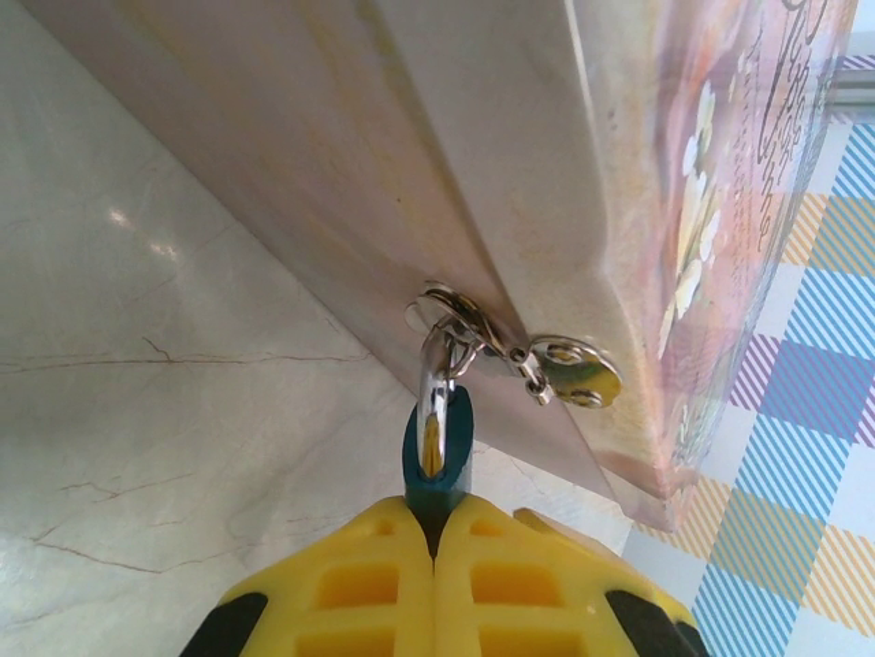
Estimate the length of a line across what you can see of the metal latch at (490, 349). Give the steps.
True size ≈ 3.6 cm
Opposite edges: (405, 314), (612, 399)
Size in pixels = √((612 - 405)² + (399 - 314)²) = 224 px
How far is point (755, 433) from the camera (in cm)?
59.7
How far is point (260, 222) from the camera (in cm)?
10.5
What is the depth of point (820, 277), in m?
0.599
